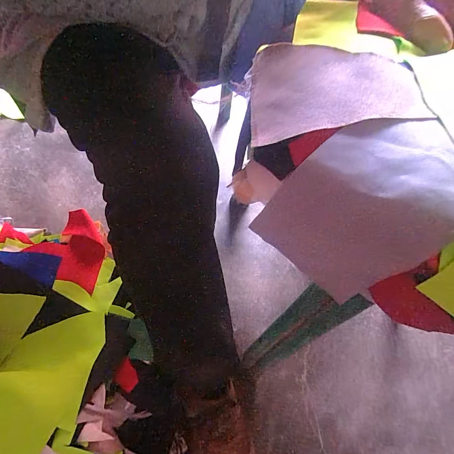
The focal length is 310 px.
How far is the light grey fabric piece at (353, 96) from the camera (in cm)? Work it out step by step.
Edges: (249, 101), (413, 74)
Physical size ≈ 13.2 cm
Apparent size = √((413 − 249)² + (101 − 74)²) = 166 px
Distance from the camera = focal length × physical size / apparent size = 310 × 13.2 / 166 = 24.7 cm
